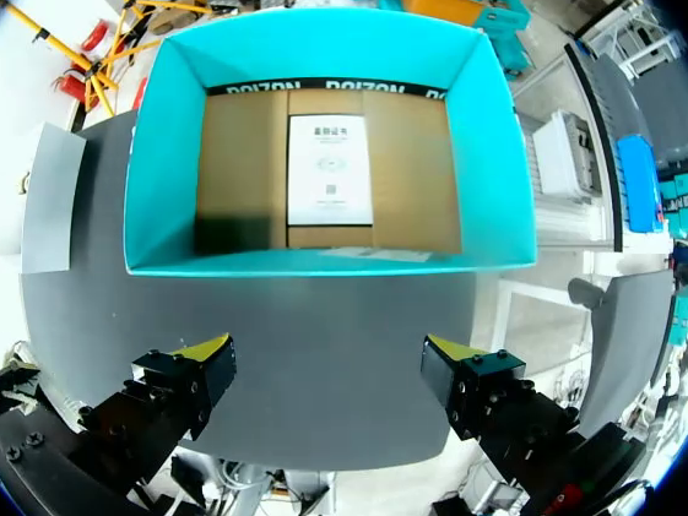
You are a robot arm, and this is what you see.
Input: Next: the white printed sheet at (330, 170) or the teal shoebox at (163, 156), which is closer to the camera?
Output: The teal shoebox
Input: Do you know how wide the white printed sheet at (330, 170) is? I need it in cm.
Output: ~11.5 centimetres
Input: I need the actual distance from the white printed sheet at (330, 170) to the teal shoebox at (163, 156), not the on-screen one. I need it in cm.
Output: ~22.3 centimetres
